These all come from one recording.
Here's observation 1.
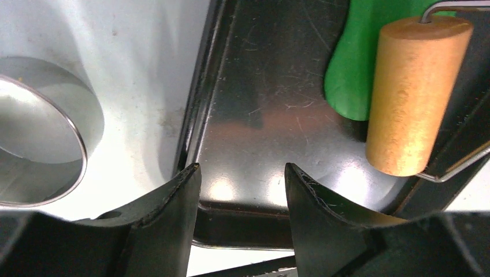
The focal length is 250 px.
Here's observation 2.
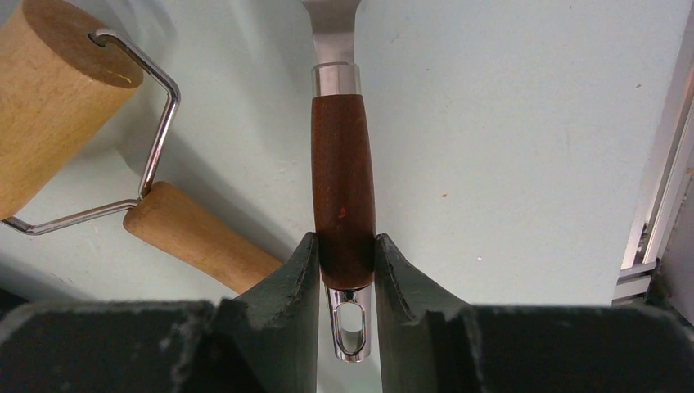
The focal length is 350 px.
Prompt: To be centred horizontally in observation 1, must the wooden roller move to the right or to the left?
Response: Left

